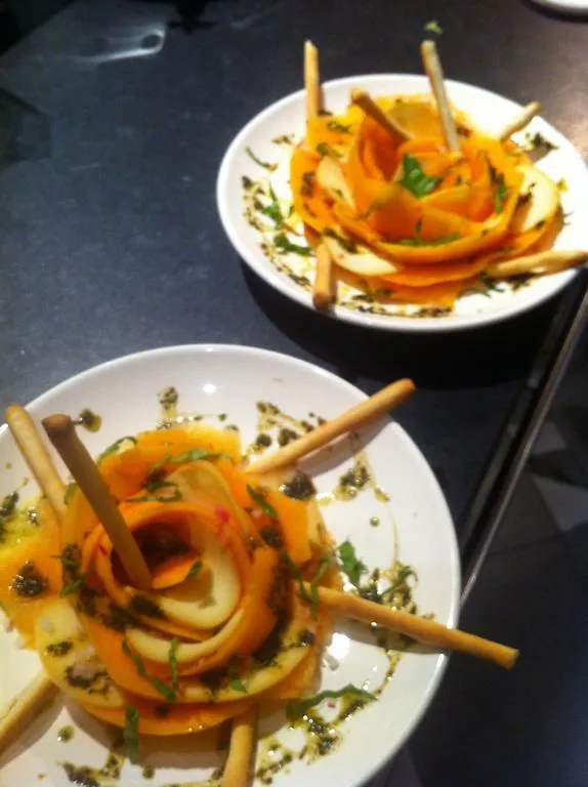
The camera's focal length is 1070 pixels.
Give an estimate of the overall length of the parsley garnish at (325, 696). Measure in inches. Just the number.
1.7
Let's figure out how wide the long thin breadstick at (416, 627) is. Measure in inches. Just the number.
0.4
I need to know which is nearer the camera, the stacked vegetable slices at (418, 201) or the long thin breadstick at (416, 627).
long thin breadstick
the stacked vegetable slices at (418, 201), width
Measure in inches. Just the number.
7.0
